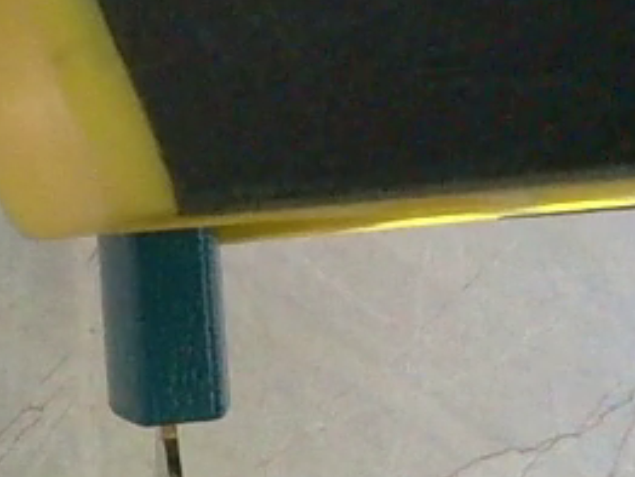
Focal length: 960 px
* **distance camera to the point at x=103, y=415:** 5 inches
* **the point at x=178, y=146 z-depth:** 2 inches
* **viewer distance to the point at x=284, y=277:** 6 inches
